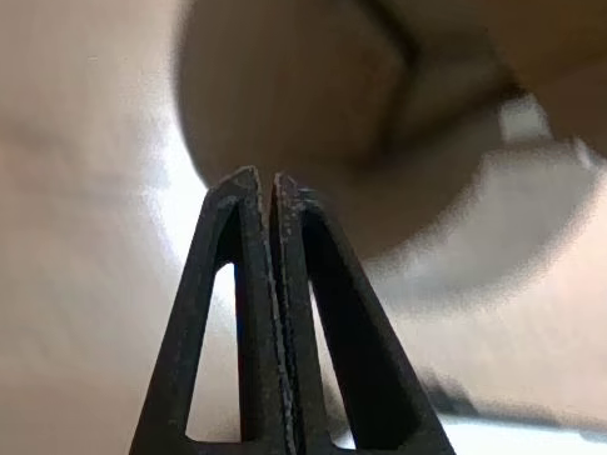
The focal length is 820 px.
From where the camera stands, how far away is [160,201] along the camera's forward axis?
34.10 inches

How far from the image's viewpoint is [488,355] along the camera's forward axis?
0.93m

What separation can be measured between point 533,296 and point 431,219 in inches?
5.71

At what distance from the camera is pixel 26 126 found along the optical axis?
837 millimetres

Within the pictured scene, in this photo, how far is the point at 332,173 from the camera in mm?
911

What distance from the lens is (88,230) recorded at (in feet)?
2.78

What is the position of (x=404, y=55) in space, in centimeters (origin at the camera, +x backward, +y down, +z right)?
(-91.0, -18.8, 10.7)

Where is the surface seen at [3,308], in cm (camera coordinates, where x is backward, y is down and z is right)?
(-82.8, 8.5, -31.7)

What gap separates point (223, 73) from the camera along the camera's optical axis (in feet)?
2.92

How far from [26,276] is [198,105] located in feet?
0.85

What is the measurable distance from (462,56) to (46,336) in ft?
1.83

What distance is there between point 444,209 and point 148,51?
0.37 meters

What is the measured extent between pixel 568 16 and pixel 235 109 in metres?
0.53

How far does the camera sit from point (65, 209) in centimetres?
84.3

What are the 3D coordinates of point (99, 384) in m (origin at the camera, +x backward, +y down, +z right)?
(-0.847, 0.167, -0.218)

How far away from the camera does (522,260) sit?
949 mm

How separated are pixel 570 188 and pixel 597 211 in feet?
0.14

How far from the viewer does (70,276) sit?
841mm
